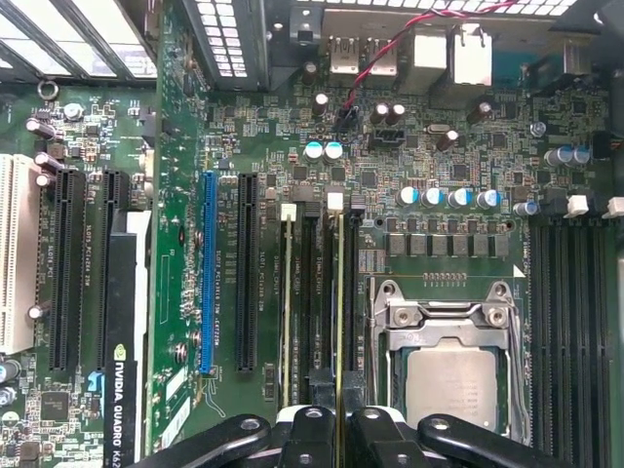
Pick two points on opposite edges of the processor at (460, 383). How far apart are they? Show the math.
Physical size ≈ 4.4 cm
Endpoints: (406, 382), (496, 385)
Size in the image = sqrt((496 - 406)^2 + (385 - 382)^2) = 90 px
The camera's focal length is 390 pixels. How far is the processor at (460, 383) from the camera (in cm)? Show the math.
Depth = focal length * physical size / size in the image = 390 * 4.4 / 90 = 19.1 cm
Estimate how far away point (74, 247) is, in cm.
17.4
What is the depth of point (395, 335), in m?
0.180
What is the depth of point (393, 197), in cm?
18.9
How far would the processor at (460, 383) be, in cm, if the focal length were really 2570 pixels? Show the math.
Depth = focal length * physical size / size in the image = 2570 * 4.4 / 90 = 125.6 cm
